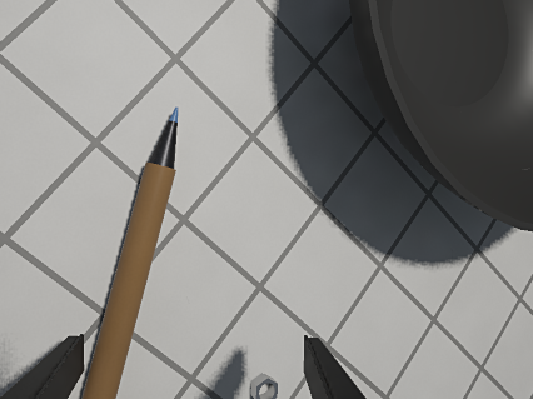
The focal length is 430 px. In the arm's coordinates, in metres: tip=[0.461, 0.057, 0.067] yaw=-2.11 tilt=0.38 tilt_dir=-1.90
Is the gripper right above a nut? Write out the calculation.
Nut: pixel (259, 383)
Going straight down, the gripper lands at: (171, 321)
Error right in the picture: about 0.035 m
Error up in the picture: about -0.028 m
Picture right, in the arm's axes = (cos(yaw), sin(yaw)) = (cos(-2.11), sin(-2.11)) = (-0.513, -0.858)
Picture up, in the arm's axes = (-sin(yaw), cos(yaw)) = (0.858, -0.513)
Move = error right * picture right + error up * picture up = 0.035 * (-0.513, -0.858) + (-0.028) * (0.858, -0.513) = (-0.042, -0.016) m
Target = tip + move = (0.461, 0.057) + (-0.042, -0.016) = (0.419, 0.041) m
Distance to move = sqrt((-0.042)^2 + (-0.016)^2) = 0.045 m
Lined up (within 0.02 m)? 0.045 >= 0.02, so no
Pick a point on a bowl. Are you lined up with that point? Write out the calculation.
Bowl: pixel (458, 51)
Going straight down, the gripper lands at: (171, 321)
Error right in the picture: about 0.144 m
Error up in the picture: about 0.116 m
Picture right, in the arm's axes = (cos(yaw), sin(yaw)) = (cos(-2.11), sin(-2.11)) = (-0.513, -0.858)
Picture up, in the arm's axes = (-sin(yaw), cos(yaw)) = (0.858, -0.513)
Move = error right * picture right + error up * picture up = 0.144 * (-0.513, -0.858) + 0.116 * (0.858, -0.513) = (0.026, -0.183) m
Target = tip + move = (0.461, 0.057) + (0.026, -0.183) = (0.487, -0.126) m
Distance to move = sqrt(0.026^2 + (-0.183)^2) = 0.185 m
Lined up (within 0.02 m)? 0.185 >= 0.02, so no
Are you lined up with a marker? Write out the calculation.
Marker: pixel (133, 268)
Going straight down, the gripper lands at: (171, 321)
Error right in the picture: about -0.017 m
Error up in the picture: about 0.024 m
Picture right, in the arm's axes = (cos(yaw), sin(yaw)) = (cos(-2.11), sin(-2.11)) = (-0.513, -0.858)
Picture up, in the arm's axes = (-sin(yaw), cos(yaw)) = (0.858, -0.513)
Move = error right * picture right + error up * picture up = -0.017 * (-0.513, -0.858) + 0.024 * (0.858, -0.513) = (0.029, 0.002) m
Target = tip + move = (0.461, 0.057) + (0.029, 0.002) = (0.490, 0.059) m
Distance to move = sqrt(0.029^2 + 0.002^2) = 0.029 m
Lined up (within 0.02 m)? 0.029 >= 0.02, so no
